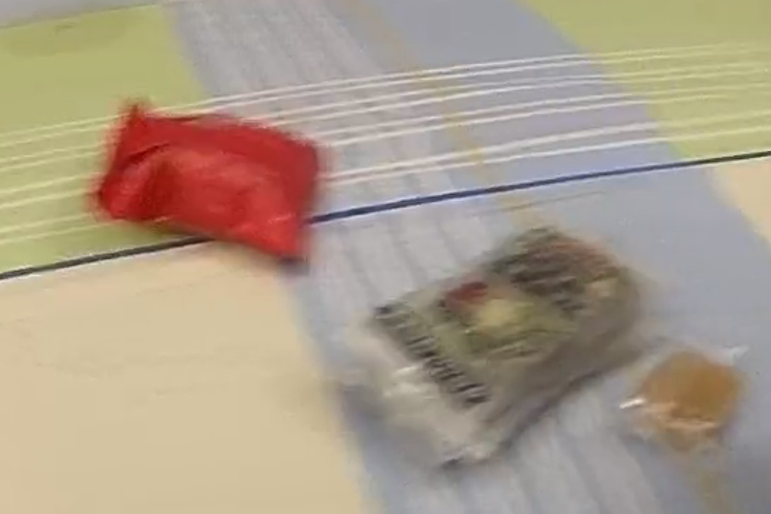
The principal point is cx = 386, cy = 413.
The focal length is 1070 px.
The camera defines the axes x forward, y right, z up. What's the position of the red packet relative to it in millimeters?
(293, -37, 48)
Output the position of the small brown candy relative to the camera: x, y, z in millimeters, axes x forward, y right, z up.
(248, 83, -10)
